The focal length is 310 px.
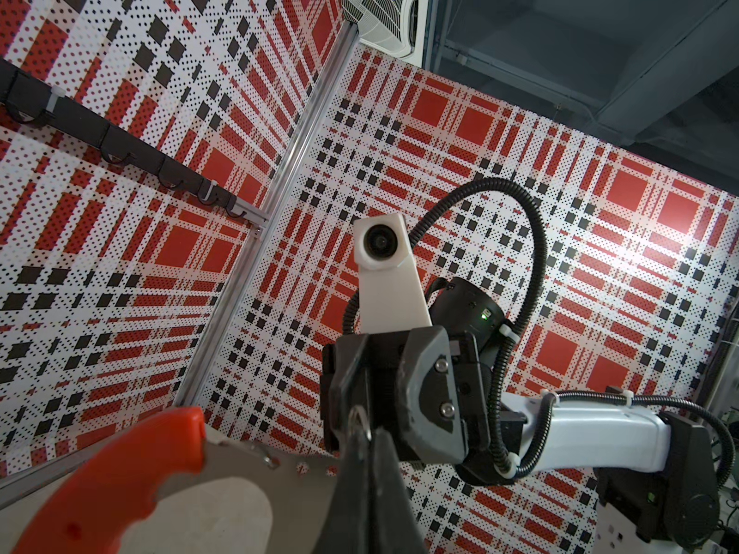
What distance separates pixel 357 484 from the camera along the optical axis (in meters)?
0.07

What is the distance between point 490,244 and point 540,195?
0.495 feet

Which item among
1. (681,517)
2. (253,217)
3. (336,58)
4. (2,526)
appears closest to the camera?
(681,517)

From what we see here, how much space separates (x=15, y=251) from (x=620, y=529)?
2.399 ft

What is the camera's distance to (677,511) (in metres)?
0.30

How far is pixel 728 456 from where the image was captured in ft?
1.12

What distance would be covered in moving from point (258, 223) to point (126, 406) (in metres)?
0.43

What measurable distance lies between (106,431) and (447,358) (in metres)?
0.70

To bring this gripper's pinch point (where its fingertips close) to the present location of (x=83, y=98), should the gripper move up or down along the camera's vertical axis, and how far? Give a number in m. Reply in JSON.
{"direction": "up", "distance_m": 0.228}

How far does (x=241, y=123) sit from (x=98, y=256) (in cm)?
30.4

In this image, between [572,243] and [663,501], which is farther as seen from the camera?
[572,243]

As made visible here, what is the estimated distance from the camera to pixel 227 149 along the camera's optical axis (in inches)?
21.93

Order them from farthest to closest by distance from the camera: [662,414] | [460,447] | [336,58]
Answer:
[336,58] → [662,414] → [460,447]

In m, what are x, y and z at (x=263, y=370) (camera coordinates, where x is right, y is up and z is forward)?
(-0.257, -0.214, 0.761)

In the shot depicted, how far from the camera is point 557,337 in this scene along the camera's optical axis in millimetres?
693

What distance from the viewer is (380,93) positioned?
29.80 inches

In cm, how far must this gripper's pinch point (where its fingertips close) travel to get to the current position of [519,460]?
24.1

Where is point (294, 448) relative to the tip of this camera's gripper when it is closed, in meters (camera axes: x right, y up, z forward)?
(-0.176, -0.330, 0.648)

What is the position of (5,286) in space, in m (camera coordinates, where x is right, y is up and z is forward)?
(-0.410, -0.010, 0.352)

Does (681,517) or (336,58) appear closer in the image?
(681,517)

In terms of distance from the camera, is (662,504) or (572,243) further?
(572,243)

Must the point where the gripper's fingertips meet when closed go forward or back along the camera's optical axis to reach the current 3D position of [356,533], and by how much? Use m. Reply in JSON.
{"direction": "back", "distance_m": 0.034}

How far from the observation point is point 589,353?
2.247ft

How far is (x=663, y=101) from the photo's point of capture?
2.15 metres

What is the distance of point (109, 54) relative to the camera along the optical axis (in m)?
0.33

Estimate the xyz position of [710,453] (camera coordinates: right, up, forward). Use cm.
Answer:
(33.9, -16.4, 31.0)

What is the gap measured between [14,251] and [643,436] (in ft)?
2.26
